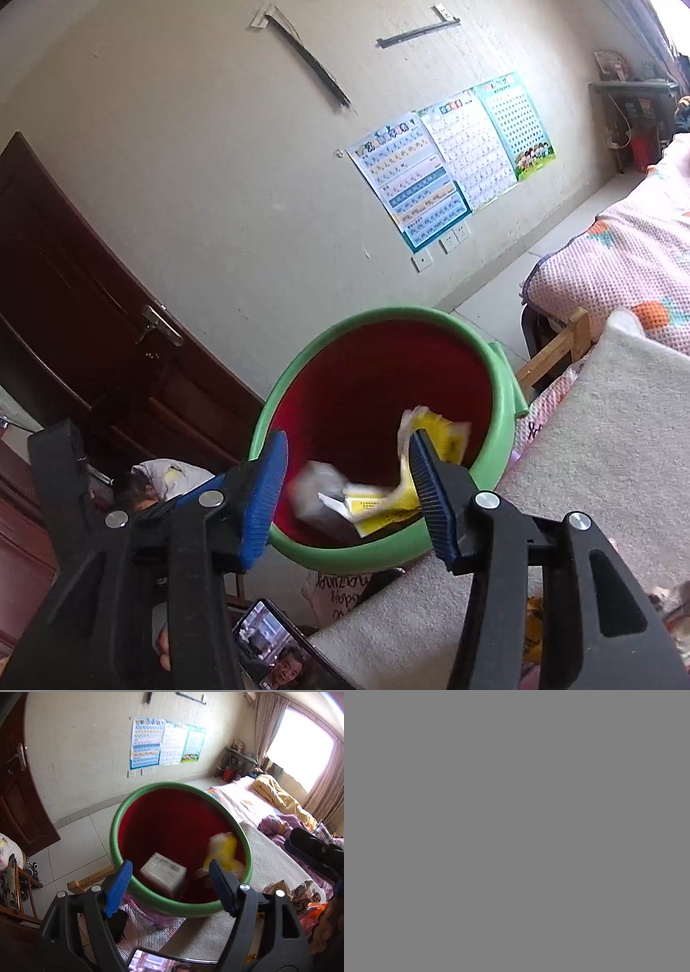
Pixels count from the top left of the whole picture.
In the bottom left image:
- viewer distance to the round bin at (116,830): 16.3 centimeters
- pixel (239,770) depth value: 228.2 centimeters
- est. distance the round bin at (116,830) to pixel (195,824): 18.3 centimeters
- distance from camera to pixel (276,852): 28.0 centimeters
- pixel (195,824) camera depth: 29.3 centimeters
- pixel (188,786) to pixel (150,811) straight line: 9.1 centimeters
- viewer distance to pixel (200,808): 27.5 centimeters
